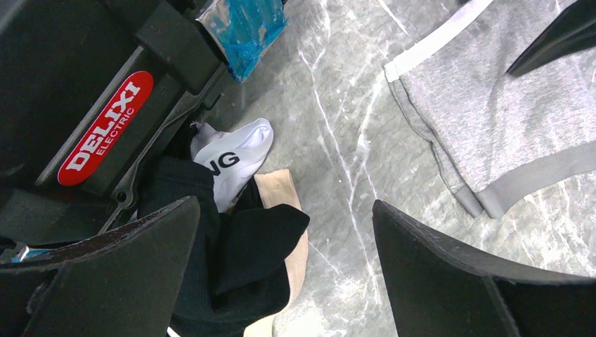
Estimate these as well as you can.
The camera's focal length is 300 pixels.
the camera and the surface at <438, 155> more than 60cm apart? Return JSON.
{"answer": false}
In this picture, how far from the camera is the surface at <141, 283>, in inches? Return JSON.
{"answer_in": 3.7}
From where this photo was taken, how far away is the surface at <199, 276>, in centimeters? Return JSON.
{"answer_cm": 19.9}
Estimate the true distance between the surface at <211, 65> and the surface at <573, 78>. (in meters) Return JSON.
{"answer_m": 0.387}
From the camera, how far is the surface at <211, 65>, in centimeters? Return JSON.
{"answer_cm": 20.0}
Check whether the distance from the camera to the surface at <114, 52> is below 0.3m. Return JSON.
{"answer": true}
